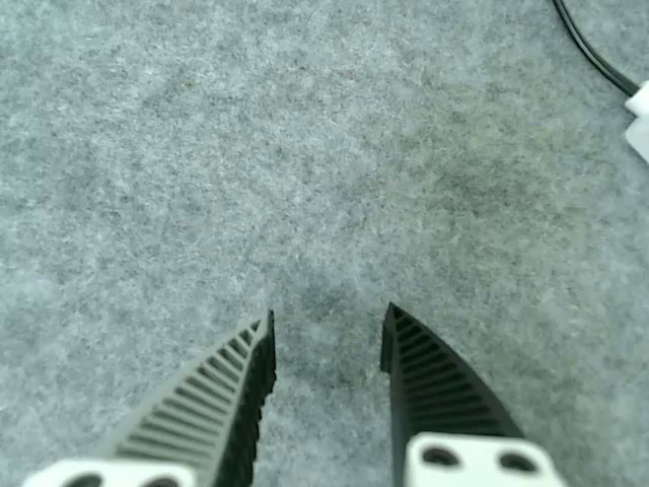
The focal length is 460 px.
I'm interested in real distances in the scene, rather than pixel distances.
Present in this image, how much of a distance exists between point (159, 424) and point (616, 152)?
0.181 metres

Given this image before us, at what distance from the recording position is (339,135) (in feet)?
0.536

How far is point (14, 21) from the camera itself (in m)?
0.155

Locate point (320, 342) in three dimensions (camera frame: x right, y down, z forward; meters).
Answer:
(-0.001, 0.033, 0.155)

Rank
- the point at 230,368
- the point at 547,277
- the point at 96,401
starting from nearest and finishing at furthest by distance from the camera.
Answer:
the point at 230,368 → the point at 96,401 → the point at 547,277

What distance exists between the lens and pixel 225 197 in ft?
0.515

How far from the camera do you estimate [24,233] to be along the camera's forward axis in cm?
14.9

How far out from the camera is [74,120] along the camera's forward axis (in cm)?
15.4

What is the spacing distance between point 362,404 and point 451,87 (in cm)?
11.8

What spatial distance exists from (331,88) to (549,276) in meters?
0.104

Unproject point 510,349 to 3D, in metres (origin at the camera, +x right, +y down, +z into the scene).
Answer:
(0.066, 0.037, 0.162)

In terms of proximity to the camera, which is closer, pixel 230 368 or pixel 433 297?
pixel 230 368

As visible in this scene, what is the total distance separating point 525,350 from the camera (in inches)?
6.39

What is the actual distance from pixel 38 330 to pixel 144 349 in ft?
0.110

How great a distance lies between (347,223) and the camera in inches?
6.31

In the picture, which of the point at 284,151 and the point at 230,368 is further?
the point at 284,151

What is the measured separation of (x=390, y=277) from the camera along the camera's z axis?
0.524 ft

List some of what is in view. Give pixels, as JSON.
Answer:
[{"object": "black cable", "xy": [589, 52]}]
